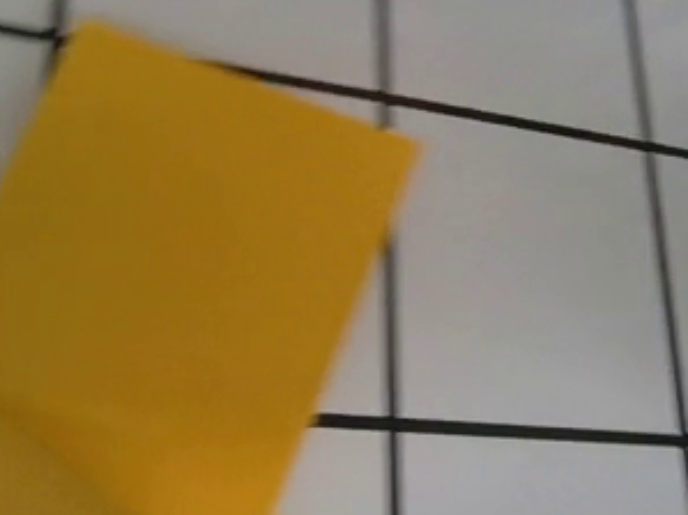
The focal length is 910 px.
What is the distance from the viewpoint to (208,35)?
0.870 feet

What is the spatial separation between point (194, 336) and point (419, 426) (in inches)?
2.99

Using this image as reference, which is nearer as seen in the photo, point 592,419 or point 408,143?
point 408,143

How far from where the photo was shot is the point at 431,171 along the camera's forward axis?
28.1 cm

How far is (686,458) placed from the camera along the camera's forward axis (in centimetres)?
28.7

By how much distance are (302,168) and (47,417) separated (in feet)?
0.27

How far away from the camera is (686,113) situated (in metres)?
0.33

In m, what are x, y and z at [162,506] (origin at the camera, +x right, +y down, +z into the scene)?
(-0.041, 0.056, 0.203)

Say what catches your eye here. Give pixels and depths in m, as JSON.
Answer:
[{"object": "paper plane", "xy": [148, 385], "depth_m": 0.208}]

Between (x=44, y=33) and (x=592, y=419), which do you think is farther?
(x=592, y=419)

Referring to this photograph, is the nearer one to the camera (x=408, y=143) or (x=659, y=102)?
(x=408, y=143)

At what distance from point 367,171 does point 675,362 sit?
0.14 metres

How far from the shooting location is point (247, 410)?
20.8cm

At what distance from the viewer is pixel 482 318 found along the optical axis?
27.2 cm

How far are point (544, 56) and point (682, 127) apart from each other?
0.06m

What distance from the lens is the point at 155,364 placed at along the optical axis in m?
0.21

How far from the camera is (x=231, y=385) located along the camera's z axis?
0.21 meters

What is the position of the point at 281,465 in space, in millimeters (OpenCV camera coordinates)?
(-14, 47, 207)
